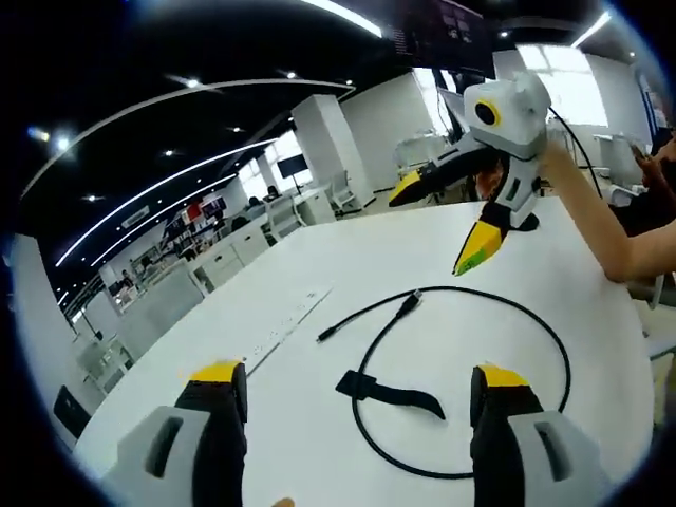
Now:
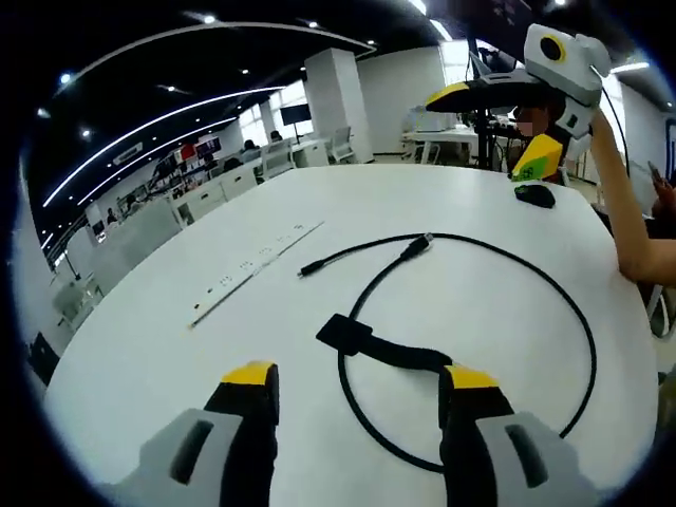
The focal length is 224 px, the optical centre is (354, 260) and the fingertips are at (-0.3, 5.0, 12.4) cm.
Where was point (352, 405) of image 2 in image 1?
[365, 436]
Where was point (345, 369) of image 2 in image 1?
[358, 411]
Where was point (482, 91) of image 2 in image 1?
[433, 176]
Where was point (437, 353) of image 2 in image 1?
[424, 394]
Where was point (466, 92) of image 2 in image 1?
[419, 183]
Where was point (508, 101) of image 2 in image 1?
[460, 174]
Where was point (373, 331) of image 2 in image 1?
[377, 380]
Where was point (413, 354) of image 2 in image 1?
[407, 395]
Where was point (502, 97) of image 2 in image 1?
[454, 172]
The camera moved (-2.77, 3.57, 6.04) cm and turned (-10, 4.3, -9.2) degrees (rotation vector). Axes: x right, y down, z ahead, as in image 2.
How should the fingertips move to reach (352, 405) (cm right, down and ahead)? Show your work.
Same point in image 1: (365, 436)
Lens distortion: too large to triangulate
Depth by eye ≈ 13.7 cm
Right of the camera ≈ -0.2 cm
Down from the camera ≈ 10.4 cm
From the fingertips = (right, down, depth) − fingertips = (-0.2, 10.4, 13.7) − (-0.3, 5.0, 12.4) = (0.1, 5.4, 1.3) cm
If I closed now, would that point be between the fingertips? no
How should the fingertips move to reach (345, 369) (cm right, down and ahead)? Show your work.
Same point in image 1: (358, 411)
Lens distortion: too large to triangulate
Depth by eye ≈ 16.7 cm
Right of the camera ≈ -0.7 cm
Down from the camera ≈ 8.9 cm
From the fingertips = (right, down, depth) − fingertips = (-0.7, 8.9, 16.7) − (-0.3, 5.0, 12.4) = (-0.4, 3.9, 4.3) cm
If I closed now, would that point be between the fingertips? no
